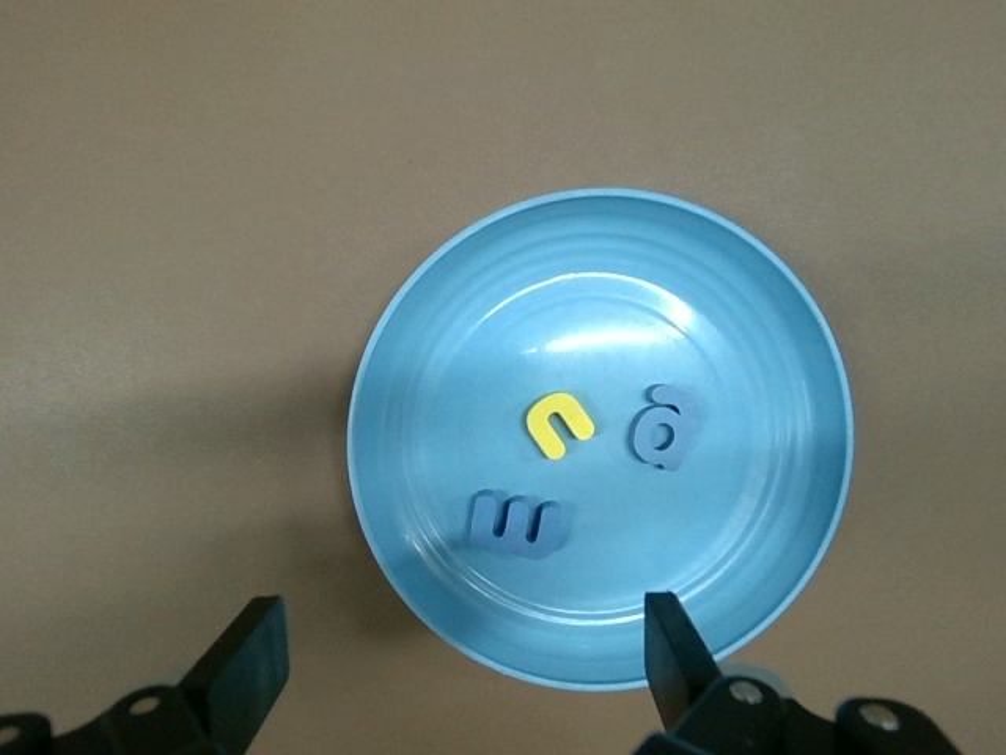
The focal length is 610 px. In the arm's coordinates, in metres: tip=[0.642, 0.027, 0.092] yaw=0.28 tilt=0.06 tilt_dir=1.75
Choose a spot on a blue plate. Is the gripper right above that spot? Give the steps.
Blue plate: pixel (616, 331)
Spot straight below the gripper: (477, 513)
Gap right in the picture: about 0.059 m
Gap up in the picture: about 0.075 m
Picture right, in the arm's axes = (cos(yaw), sin(yaw)) = (cos(0.28), sin(0.28)) = (0.961, 0.276)
Picture up, in the arm's axes = (-sin(yaw), cos(yaw)) = (-0.276, 0.961)
Move = gap right * picture right + gap up * picture up = 0.059 * (0.961, 0.276) + 0.075 * (-0.276, 0.961) = (0.036, 0.088) m
New position = tip + move = (0.642, 0.027) + (0.036, 0.088) = (0.678, 0.115) m
Length of the move = sqrt(0.036^2 + 0.088^2) = 0.095 m
Lined up (within 0.02 m)? 0.095 >= 0.02, so no
